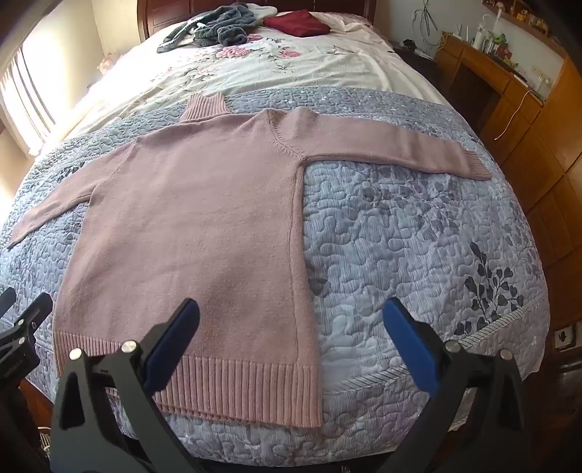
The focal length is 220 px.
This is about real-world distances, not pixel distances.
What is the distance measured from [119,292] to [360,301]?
0.345m

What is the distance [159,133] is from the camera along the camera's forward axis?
0.424 metres

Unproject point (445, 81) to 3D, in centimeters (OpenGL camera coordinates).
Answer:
(134.3, 138.3, -122.9)

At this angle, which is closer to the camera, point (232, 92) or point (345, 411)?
point (345, 411)

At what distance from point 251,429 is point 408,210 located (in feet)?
1.257

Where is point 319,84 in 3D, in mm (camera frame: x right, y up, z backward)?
(78, 440, -521)

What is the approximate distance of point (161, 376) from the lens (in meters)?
0.061

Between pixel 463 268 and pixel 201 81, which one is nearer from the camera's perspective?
pixel 463 268

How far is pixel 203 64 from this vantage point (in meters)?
0.634

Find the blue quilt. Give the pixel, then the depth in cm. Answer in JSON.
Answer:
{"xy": [418, 237], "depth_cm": 29.7}

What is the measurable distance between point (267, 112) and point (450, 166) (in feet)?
1.344

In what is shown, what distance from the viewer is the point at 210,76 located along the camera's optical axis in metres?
0.591

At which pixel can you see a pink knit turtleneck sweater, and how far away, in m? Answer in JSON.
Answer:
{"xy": [189, 218], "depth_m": 0.319}

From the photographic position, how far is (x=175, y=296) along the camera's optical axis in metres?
0.255

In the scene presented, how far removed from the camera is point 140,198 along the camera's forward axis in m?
0.346

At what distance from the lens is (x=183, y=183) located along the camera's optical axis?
0.360 m

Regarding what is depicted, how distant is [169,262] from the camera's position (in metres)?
0.280

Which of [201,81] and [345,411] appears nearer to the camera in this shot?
[345,411]
